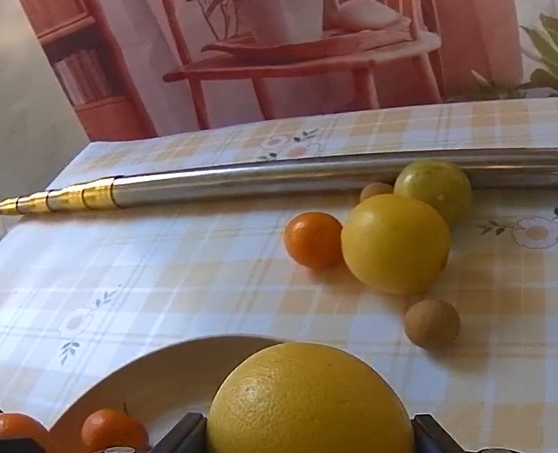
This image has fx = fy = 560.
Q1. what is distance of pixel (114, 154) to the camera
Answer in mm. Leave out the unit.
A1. 635

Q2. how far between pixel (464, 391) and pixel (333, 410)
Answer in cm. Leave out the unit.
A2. 16.0

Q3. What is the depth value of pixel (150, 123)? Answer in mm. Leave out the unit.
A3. 1017

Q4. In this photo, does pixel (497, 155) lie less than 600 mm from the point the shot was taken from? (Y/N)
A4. Y.

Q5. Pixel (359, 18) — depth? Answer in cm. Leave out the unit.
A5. 74.7

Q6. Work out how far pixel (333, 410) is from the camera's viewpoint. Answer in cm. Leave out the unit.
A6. 11.2

